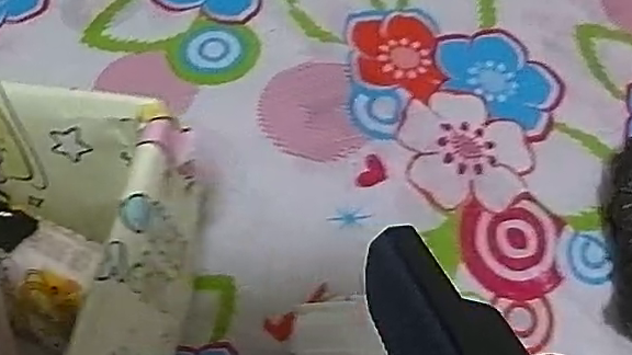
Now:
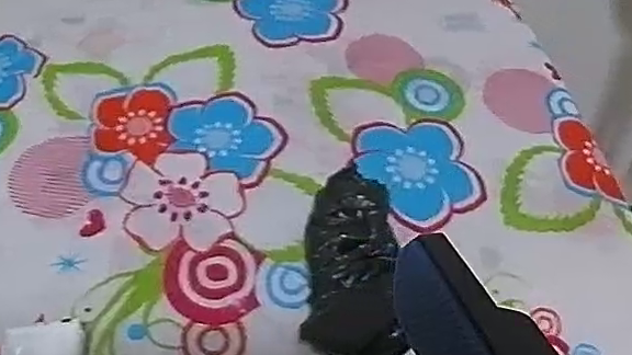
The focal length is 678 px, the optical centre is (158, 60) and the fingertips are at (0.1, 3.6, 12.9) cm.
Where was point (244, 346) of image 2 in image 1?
[552, 327]
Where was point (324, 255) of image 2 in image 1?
out of view
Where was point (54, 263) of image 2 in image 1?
[331, 218]
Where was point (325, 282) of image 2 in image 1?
out of view
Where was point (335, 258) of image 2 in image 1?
out of view
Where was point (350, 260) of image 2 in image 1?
out of view
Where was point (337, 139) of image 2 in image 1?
[611, 95]
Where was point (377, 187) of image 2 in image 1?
out of view
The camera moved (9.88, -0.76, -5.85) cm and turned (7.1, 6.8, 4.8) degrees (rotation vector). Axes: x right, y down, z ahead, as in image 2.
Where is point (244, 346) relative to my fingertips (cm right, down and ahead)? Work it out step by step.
Same point in image 1: (552, 327)
Lens distortion: too large to triangulate
Depth by eye ≈ 27.8 cm
Right of the camera ≈ 3.8 cm
Down from the camera ≈ 12.6 cm
From the fingertips = (right, down, depth) - fingertips = (3.8, 12.6, 27.8) - (0.1, 3.6, 12.9) = (3.7, 9.0, 14.9) cm
Between the fingers? no
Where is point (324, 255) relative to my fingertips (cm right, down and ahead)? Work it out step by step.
Same point in image 1: out of view, so can't triangulate
Depth by eye ≈ 28.8 cm
Right of the camera ≈ 7.4 cm
Down from the camera ≈ 8.7 cm
From the fingertips = (right, down, depth) - fingertips = (7.4, 8.7, 28.8) - (0.1, 3.6, 12.9) = (7.3, 5.1, 15.9) cm
Between the fingers? no
